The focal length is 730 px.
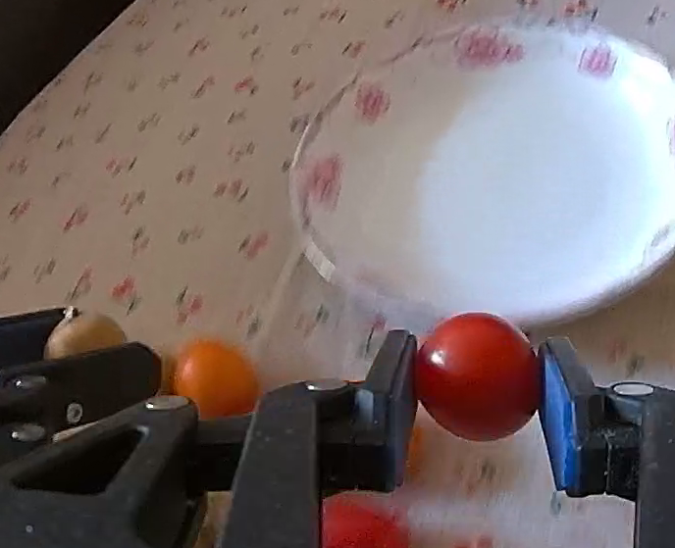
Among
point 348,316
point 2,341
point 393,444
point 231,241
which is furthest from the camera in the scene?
point 231,241

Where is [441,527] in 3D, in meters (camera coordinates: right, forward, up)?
(0.034, 0.250, -0.092)

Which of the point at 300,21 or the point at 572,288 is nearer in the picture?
the point at 572,288

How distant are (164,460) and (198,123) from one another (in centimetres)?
36.1

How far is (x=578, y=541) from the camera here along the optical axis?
0.23m

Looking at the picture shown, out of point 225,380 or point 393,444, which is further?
point 225,380

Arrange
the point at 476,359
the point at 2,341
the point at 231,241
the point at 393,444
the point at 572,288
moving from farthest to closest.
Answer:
the point at 231,241, the point at 572,288, the point at 2,341, the point at 476,359, the point at 393,444

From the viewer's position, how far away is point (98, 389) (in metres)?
0.19

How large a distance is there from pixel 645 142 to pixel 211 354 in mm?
210

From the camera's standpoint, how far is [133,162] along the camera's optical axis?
0.41 m

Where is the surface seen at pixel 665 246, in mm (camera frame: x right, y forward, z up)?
(119, 248, 8)

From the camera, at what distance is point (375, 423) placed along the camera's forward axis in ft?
0.34

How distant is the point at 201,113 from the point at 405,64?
134 mm

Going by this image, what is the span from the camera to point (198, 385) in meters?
0.28

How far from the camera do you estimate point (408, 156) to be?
0.35 m

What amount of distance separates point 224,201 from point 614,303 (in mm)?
201

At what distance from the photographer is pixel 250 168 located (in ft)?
1.27

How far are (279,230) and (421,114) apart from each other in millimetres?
92

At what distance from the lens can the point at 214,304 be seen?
337 millimetres

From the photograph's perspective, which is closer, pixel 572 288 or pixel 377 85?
pixel 572 288

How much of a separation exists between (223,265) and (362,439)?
0.26m

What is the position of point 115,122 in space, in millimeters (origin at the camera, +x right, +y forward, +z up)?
(-142, 440, 91)

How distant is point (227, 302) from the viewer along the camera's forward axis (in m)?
0.34
